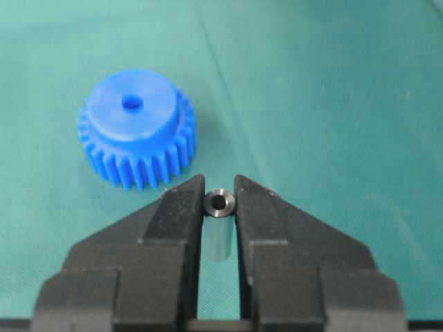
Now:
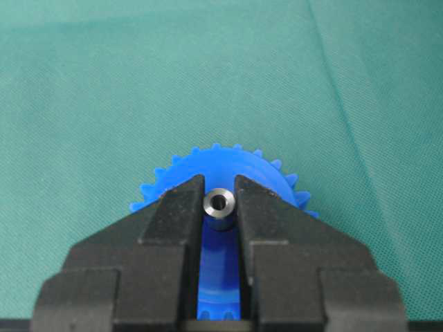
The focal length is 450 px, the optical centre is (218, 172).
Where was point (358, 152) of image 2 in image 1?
[227, 86]
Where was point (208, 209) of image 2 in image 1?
moved
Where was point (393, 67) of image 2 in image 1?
[251, 39]
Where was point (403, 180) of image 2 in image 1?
[254, 100]
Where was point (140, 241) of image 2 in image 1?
on the gripper
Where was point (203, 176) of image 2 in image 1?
on the gripper
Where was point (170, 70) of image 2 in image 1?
[104, 49]
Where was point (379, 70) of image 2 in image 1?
[242, 41]
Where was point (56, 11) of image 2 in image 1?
[25, 19]
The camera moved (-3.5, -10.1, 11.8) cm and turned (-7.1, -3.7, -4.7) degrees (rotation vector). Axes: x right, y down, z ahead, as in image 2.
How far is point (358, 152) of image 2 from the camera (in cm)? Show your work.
Same point in image 1: (227, 86)
Lens distortion: small
Without the rotation = (227, 86) rotated by (7.1, 3.7, 4.7) degrees = (267, 28)
Shift in y = 28 − 152 = -124 px
Pixels from centre = 28 − 172 = -144 px
Depth = (focal length × move down − pixels from centre × move ahead) ÷ shift = (450 × (-10.1) − (-144) × 11.8) ÷ (-124) = (-4545 − (-1699.2)) ÷ (-124) = -2845.8 ÷ (-124) = 23.0 cm
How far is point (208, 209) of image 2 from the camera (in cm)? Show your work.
Same point in image 1: it moved, so can't triangulate
Depth ≈ 14.2 cm
